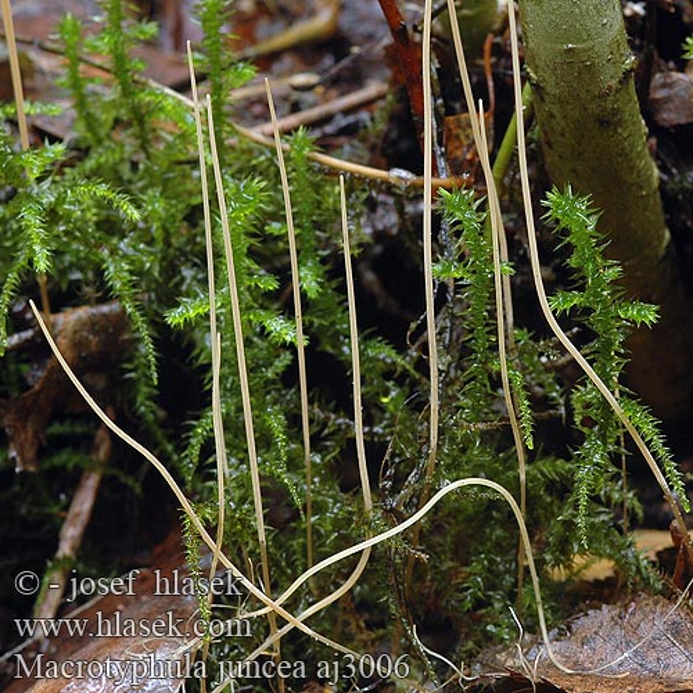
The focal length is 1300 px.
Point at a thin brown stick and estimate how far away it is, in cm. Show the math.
Pixel: (75, 527)
Opposite edges: (45, 616), (111, 410)
Size in the image = √((111 - 45)² + (616 - 410)²) = 216 px
Actual size ≈ 2.9 cm
Distance = focal length × actual size / size in the image = 1300 × 2.9 / 216 = 17.5 cm
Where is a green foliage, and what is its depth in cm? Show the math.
Pixel: (600, 351)
Opposite edges: (581, 198), (589, 545)
Size in the image = √((589 - 581)² + (545 - 198)²) = 347 px
Actual size ≈ 4.1 cm
Distance = focal length × actual size / size in the image = 1300 × 4.1 / 347 = 15.4 cm
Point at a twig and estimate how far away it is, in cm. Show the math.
Pixel: (326, 110)
Opposite edges: (257, 132), (387, 88)
Size in the image = √((387 - 257)² + (132 - 88)²) = 137 px
Actual size ≈ 2.3 cm
Distance = focal length × actual size / size in the image = 1300 × 2.3 / 137 = 21.8 cm
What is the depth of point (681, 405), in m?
0.183
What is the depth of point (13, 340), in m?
0.174
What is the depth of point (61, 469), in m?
0.187
